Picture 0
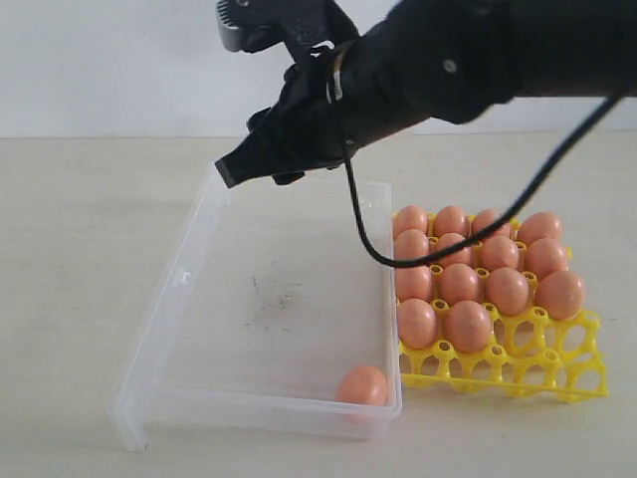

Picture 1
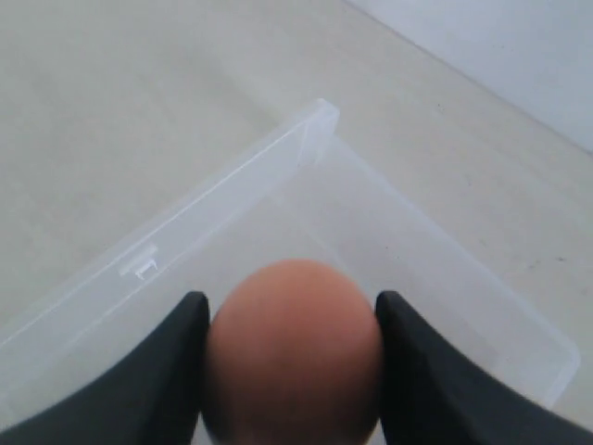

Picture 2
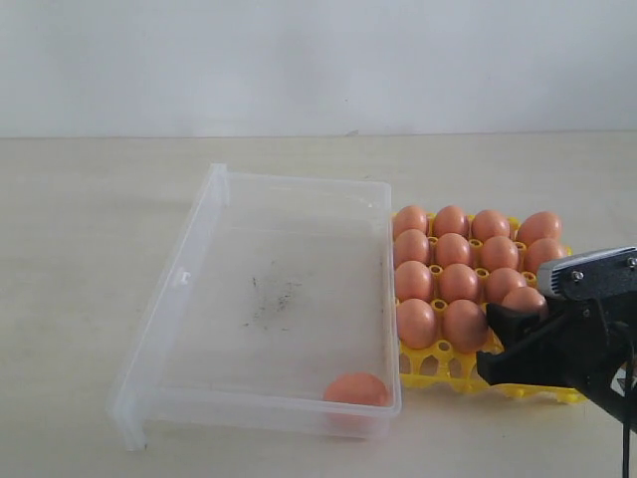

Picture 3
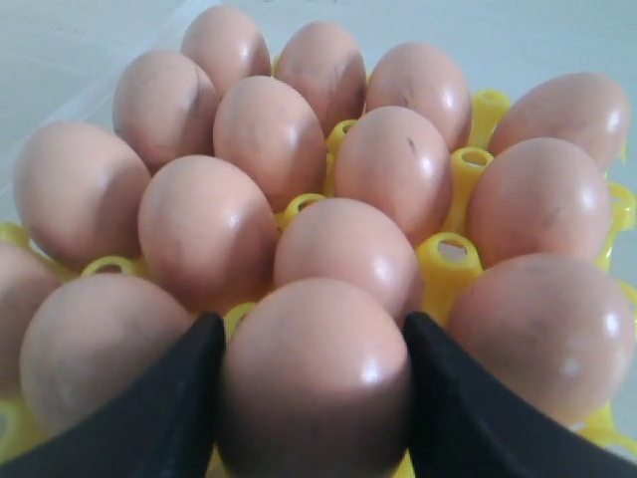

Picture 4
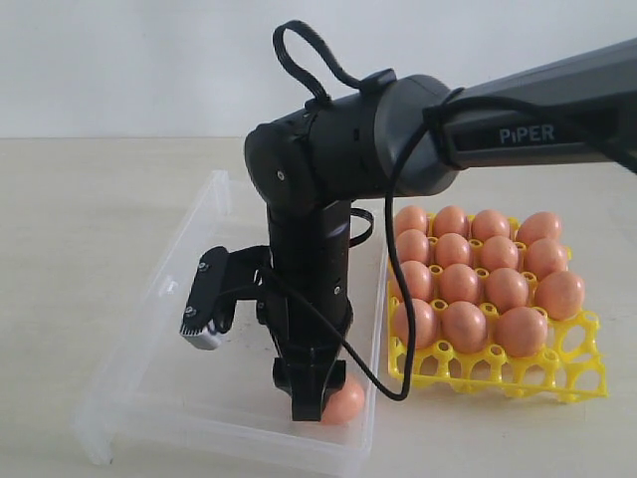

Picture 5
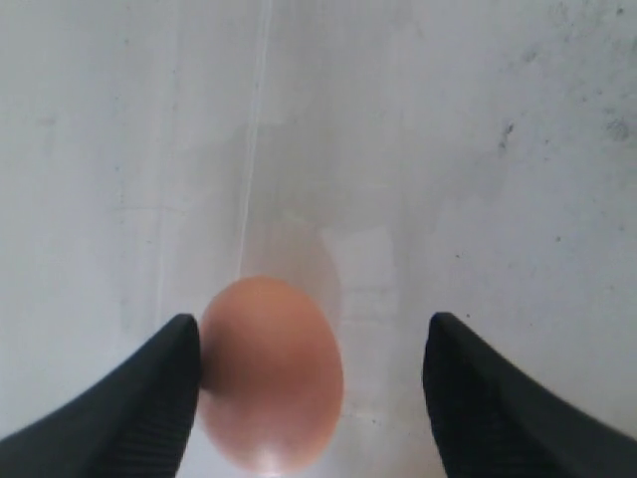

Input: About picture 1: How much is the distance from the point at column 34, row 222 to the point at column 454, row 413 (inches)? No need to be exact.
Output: 14
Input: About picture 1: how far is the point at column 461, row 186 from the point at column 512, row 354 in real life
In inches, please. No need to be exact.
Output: 6
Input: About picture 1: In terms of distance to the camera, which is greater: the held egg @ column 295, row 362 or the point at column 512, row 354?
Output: point at column 512, row 354
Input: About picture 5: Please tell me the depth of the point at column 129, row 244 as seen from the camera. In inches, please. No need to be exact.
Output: 6
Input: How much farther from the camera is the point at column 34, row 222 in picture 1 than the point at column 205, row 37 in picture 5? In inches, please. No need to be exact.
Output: 9
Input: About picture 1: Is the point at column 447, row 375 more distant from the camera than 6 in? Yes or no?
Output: no
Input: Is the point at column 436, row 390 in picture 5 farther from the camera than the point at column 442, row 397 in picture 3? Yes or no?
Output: yes
